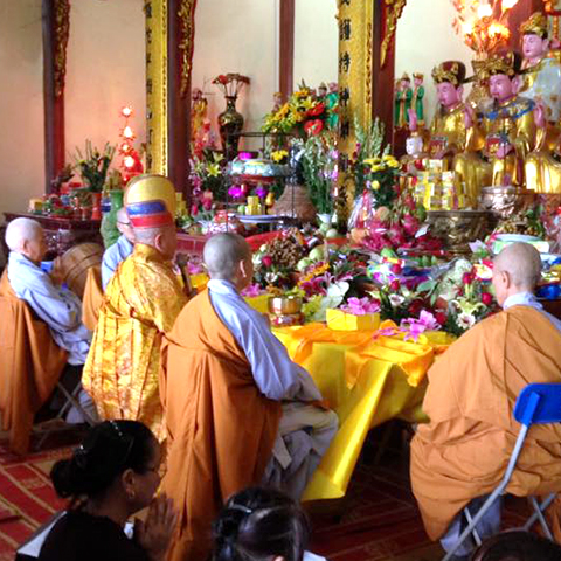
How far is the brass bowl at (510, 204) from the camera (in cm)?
586.7
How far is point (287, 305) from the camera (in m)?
3.891
